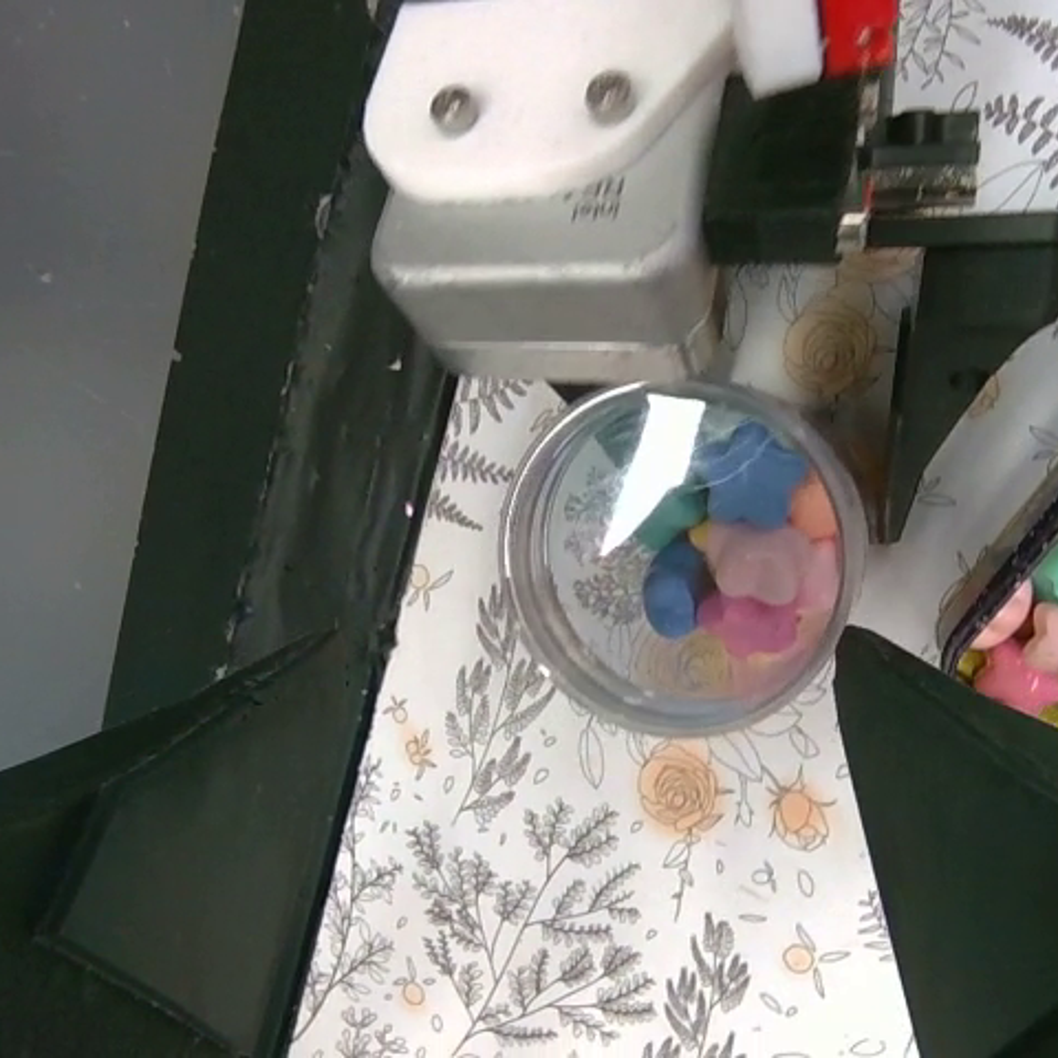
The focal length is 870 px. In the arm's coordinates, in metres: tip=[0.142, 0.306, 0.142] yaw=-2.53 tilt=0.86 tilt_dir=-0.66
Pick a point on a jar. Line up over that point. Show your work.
Jar: pixel (682, 530)
Spot straight below the gripper: (673, 605)
Gap right in the image ≈ 0.003 m
Gap up in the image ≈ 0.018 m
Image right, in the arm's axes = (cos(yaw), sin(yaw)) = (cos(-2.53), sin(-2.53)) = (-0.819, -0.574)
Image up, in the arm's axes = (-sin(yaw), cos(yaw)) = (0.574, -0.819)
Move = gap right × image right + gap up × image up = 0.003 × (-0.819, -0.574) + 0.018 × (0.574, -0.819) = (0.008, -0.016) m
Target = tip + move = (0.142, 0.306) + (0.008, -0.016) = (0.150, 0.290) m
Length of the move = √(0.008² + (-0.016)²) = 0.018 m
Lined up already (within 0.02 m)? 0.018 < 0.02, so yes
